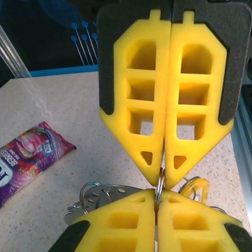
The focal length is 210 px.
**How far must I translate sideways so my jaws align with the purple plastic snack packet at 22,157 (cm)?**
left: 25.1 centimeters

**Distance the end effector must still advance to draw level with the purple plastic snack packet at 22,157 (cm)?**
23.9 centimeters

